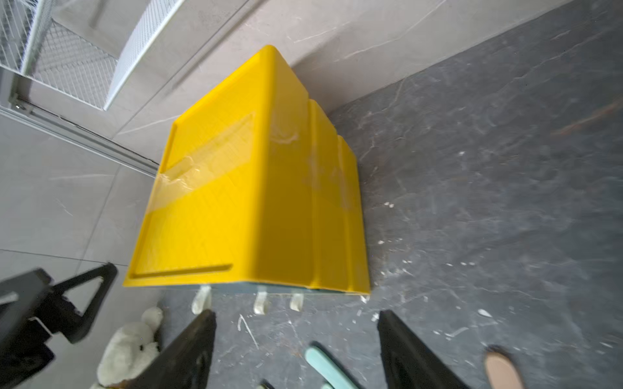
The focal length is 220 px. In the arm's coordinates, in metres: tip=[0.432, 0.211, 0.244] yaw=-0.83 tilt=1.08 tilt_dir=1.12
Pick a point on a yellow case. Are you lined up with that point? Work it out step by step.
Yellow case: pixel (235, 202)
Going straight down, the gripper lands at: (410, 322)
Offset right in the picture ≈ -0.059 m
Offset up in the picture ≈ 0.070 m
Picture right, in the arm's axes = (cos(yaw), sin(yaw)) = (cos(-0.83), sin(-0.83)) = (0.675, -0.738)
Picture up, in the arm's axes = (-sin(yaw), cos(yaw)) = (0.738, 0.675)
Move = offset right × picture right + offset up × picture up = -0.059 × (0.675, -0.738) + 0.070 × (0.738, 0.675) = (0.012, 0.091) m
New position = tip + move = (0.432, 0.211) + (0.012, 0.091) = (0.444, 0.302) m
Length of the move = √(0.012² + 0.091²) = 0.092 m
Lined up (within 0.02 m)? 0.092 ≥ 0.02, so no
